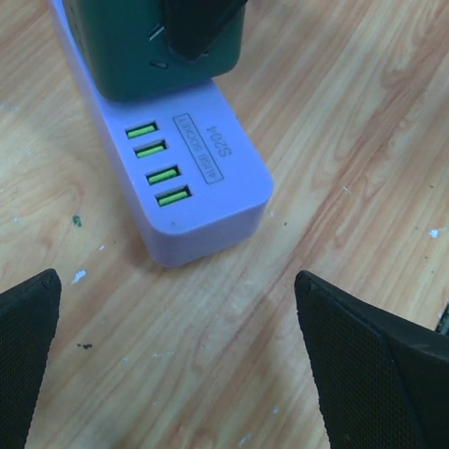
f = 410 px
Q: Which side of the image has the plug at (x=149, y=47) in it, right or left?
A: Left.
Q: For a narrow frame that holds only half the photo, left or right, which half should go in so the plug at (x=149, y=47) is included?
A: Left.
